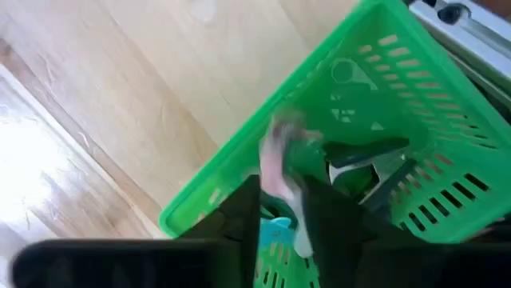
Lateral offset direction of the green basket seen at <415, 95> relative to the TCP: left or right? right
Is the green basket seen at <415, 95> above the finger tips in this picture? yes
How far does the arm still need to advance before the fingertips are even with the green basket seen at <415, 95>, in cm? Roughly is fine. 4
